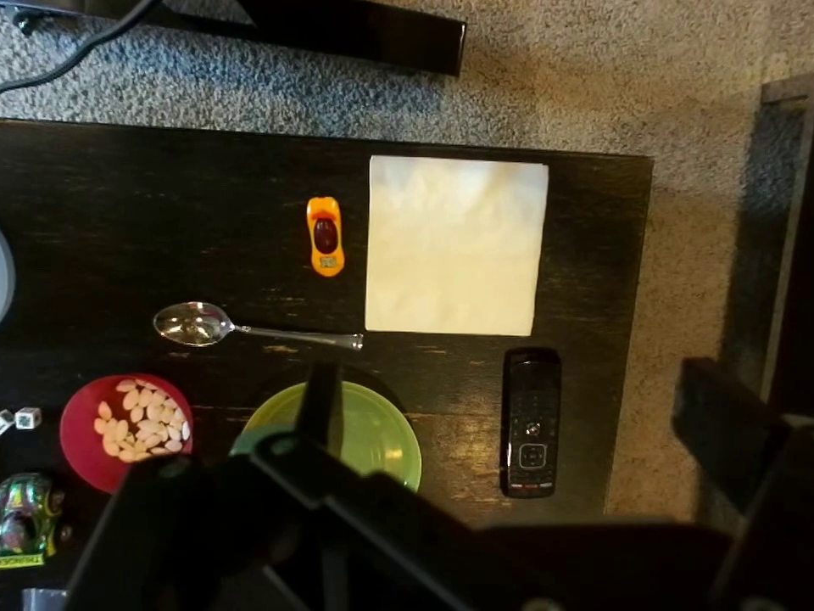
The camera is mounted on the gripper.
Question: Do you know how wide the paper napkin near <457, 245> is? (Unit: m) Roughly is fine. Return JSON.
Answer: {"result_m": 0.17}

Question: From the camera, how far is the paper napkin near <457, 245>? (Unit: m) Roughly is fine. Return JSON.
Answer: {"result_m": 0.60}

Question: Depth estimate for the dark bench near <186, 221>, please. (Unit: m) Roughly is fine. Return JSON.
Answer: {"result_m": 0.58}

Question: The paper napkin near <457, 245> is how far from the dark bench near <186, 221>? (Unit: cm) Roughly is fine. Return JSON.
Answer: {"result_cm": 26}

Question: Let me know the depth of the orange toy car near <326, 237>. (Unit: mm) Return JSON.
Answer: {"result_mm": 583}

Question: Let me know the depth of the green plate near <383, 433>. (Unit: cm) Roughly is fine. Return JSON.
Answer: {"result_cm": 63}

